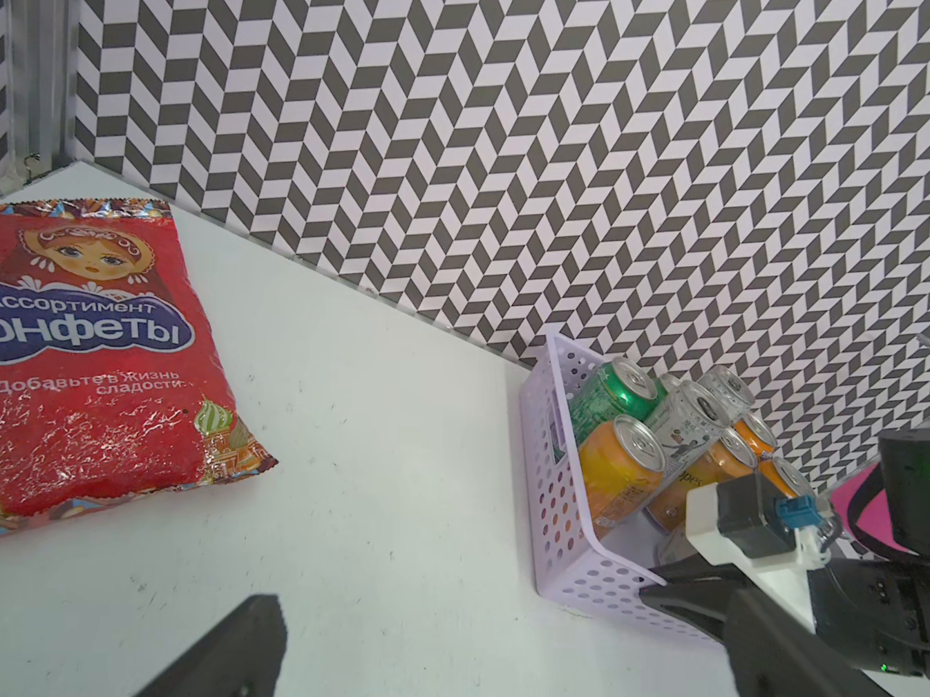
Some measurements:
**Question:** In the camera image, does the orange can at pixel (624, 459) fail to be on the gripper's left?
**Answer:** yes

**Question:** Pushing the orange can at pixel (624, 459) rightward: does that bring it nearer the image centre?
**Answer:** no

